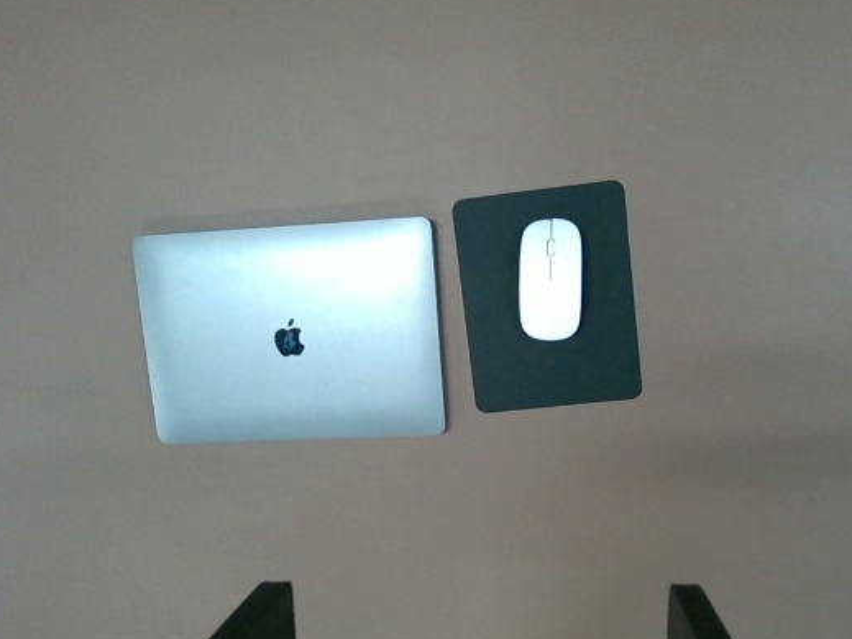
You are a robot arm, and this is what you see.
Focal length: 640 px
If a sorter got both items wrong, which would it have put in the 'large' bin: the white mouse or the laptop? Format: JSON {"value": "the white mouse"}
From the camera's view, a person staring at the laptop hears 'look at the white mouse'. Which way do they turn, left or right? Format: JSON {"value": "right"}
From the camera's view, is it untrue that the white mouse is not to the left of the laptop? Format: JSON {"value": "no"}
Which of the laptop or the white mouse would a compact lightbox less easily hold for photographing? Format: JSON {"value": "the laptop"}
